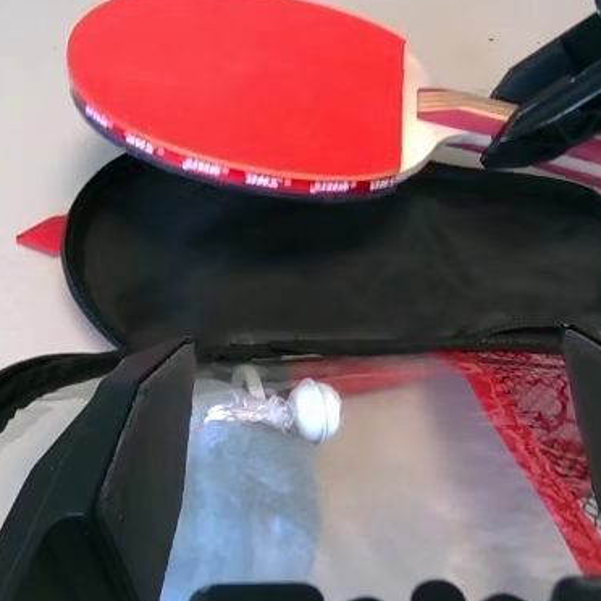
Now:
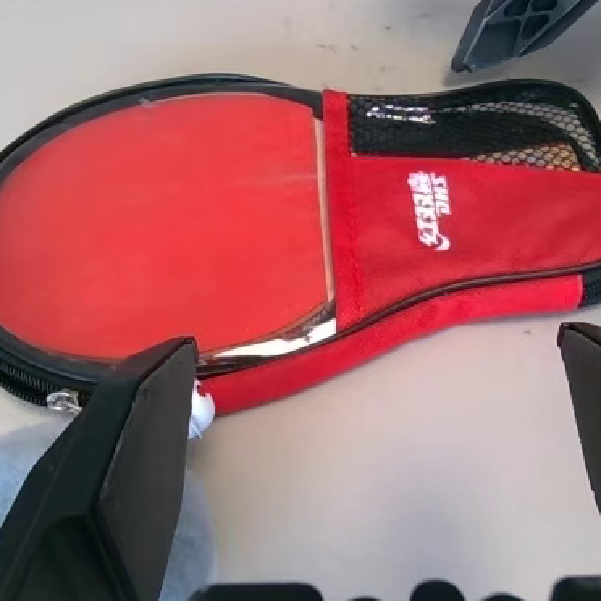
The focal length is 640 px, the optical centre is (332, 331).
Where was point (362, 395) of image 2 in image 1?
[402, 428]
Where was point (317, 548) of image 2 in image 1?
[353, 572]
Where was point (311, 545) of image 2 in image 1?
[347, 568]
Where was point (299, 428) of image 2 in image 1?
[340, 454]
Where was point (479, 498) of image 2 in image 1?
[511, 539]
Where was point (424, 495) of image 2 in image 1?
[458, 530]
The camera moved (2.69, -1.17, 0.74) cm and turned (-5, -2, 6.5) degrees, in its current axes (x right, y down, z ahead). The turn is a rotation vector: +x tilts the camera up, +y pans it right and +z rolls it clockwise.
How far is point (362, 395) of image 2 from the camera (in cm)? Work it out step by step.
Match in image 1: (402, 428)
Lens distortion: small
Corrected for the turn = (402, 428) rotated by (5, 2, -6.5) degrees = (431, 362)
Disparity in x = 431 - 362 = 69 px
Pixels from centre = 431 - 332 = 99 px
Depth = (focal length * move right - pixels from centre * move ahead) / disparity = (640 * 2.69 - 99 * 0.74) / 69 = (1721.6 - 73.26) / 69 = 1648.34 / 69 = 23.9 cm
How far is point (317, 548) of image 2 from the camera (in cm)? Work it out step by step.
Match in image 1: (353, 572)
Lens distortion: small
Corrected for the turn = (353, 572) rotated by (5, 2, -6.5) degrees = (398, 506)
Disparity in x = 398 - 317 = 81 px
Pixels from centre = 398 - 332 = 66 px
Depth = (focal length * move right - pixels from centre * move ahead) / disparity = (640 * 2.69 - 66 * 0.74) / 81 = (1721.6 - 48.84) / 81 = 1672.76 / 81 = 20.7 cm
